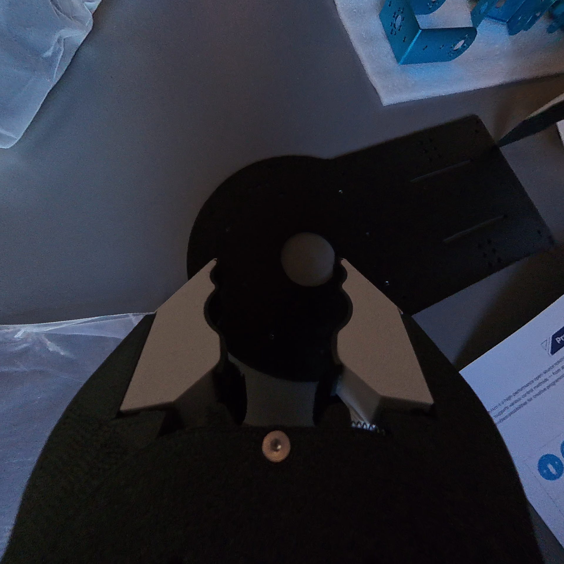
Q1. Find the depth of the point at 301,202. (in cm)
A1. 17.4

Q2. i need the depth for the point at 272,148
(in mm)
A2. 181

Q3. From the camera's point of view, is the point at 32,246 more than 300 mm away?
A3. nope

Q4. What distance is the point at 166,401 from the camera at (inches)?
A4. 2.4

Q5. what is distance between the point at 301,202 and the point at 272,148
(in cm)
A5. 4.9

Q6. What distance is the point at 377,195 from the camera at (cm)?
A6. 18.5

